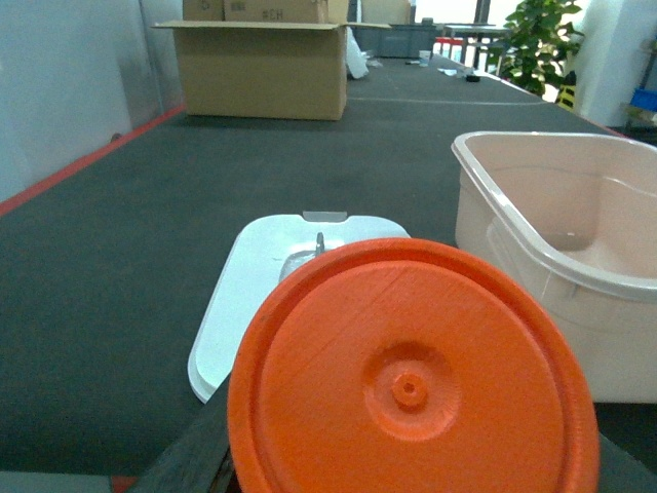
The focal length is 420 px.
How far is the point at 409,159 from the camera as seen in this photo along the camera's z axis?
36.04 inches

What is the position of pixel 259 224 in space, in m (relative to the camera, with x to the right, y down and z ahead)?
(-0.112, -0.048, 0.591)

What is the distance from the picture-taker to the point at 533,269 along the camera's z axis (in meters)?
0.298

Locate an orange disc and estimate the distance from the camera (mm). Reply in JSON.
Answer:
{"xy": [411, 381], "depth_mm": 65}

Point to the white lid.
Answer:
[257, 298]

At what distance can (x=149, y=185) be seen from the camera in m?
0.764

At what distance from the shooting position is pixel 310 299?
6.6 centimetres

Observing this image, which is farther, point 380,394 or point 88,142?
point 88,142

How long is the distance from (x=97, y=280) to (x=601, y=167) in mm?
630

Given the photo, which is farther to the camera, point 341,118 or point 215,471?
point 341,118

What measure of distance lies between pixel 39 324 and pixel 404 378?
1.592 ft

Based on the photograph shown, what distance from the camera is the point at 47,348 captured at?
399 millimetres

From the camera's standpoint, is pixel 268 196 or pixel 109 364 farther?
pixel 268 196

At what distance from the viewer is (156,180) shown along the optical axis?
30.94 inches

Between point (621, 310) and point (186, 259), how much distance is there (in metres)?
0.472

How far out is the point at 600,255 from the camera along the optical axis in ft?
1.731

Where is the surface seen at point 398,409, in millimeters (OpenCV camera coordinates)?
(10, 24, 65)

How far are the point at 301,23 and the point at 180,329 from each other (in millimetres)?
971

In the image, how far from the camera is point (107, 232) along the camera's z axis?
1.979 feet
